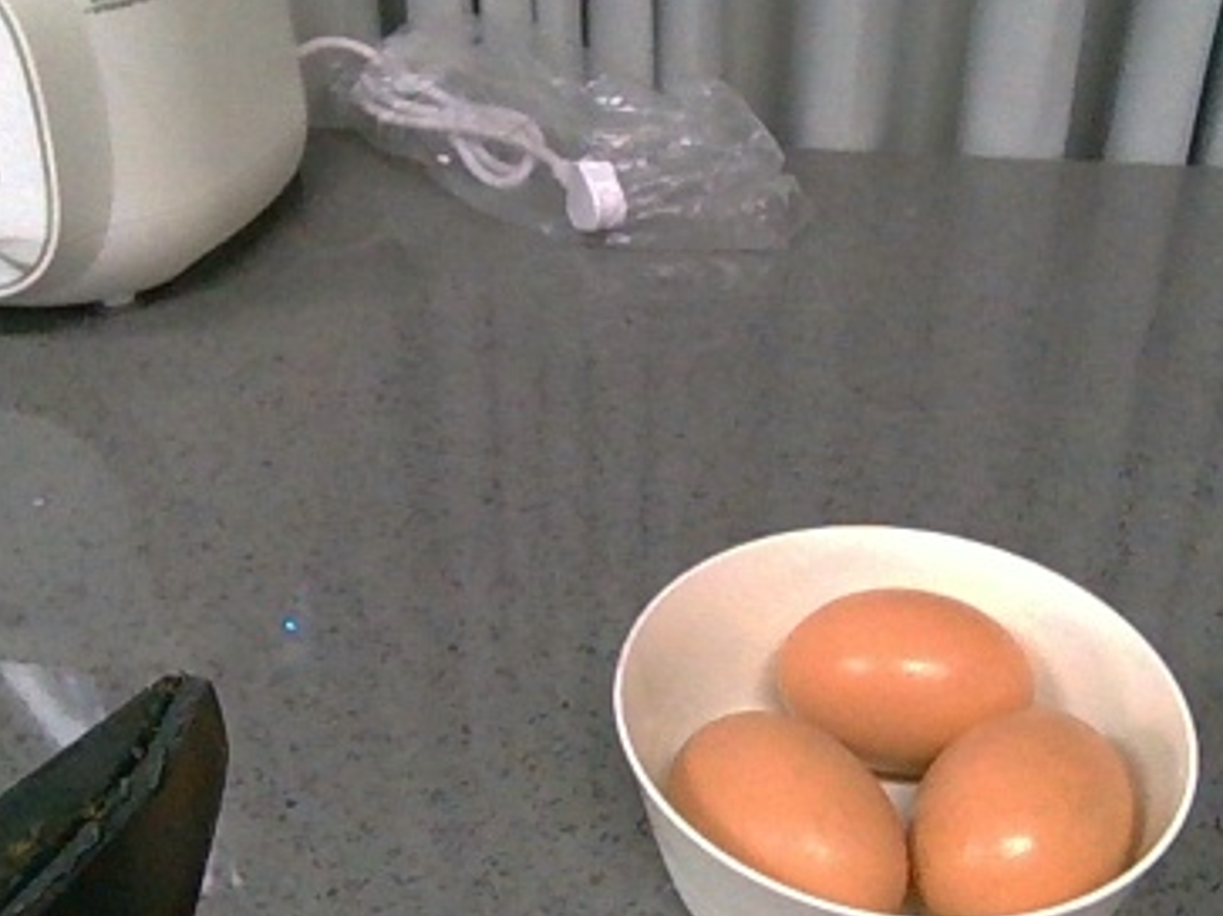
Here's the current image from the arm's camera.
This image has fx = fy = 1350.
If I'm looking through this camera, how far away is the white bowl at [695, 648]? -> That's 311 millimetres.
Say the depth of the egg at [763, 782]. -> 264 millimetres from the camera.
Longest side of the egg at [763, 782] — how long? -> Around 50 millimetres long.
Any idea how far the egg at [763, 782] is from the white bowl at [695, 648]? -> ~52 millimetres
